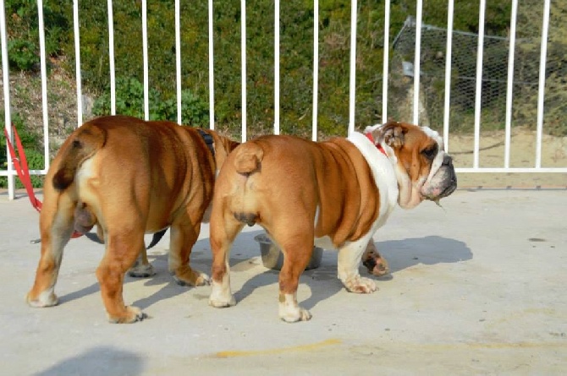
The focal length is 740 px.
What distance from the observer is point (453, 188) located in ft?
14.0

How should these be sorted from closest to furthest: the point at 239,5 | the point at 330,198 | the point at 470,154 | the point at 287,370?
the point at 287,370 < the point at 330,198 < the point at 470,154 < the point at 239,5

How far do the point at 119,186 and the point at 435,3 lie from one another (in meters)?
9.91

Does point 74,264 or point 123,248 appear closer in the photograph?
point 123,248

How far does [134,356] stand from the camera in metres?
3.17

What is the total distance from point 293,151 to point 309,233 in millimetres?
432

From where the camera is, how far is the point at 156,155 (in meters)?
3.77

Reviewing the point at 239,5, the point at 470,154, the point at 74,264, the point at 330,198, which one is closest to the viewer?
the point at 330,198

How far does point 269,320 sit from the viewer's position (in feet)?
12.1

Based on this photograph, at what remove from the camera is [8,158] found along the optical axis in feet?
22.9

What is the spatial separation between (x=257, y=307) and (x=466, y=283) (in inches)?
51.9

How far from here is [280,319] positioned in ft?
12.1

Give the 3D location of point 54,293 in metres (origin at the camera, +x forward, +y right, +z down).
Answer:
(3.94, -1.22, 0.56)

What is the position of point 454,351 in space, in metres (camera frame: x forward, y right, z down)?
(3.29, 0.76, 0.73)

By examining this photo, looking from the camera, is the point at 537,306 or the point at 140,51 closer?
the point at 537,306

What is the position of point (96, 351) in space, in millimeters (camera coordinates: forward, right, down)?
(3238, -821, 715)

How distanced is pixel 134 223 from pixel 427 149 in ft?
5.65

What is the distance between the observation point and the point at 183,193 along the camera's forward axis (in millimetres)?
4004

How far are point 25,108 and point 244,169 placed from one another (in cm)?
767

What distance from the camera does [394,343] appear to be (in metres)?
3.38

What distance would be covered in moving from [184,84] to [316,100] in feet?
14.8

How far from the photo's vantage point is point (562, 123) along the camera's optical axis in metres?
10.5

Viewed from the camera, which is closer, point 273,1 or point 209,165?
point 209,165
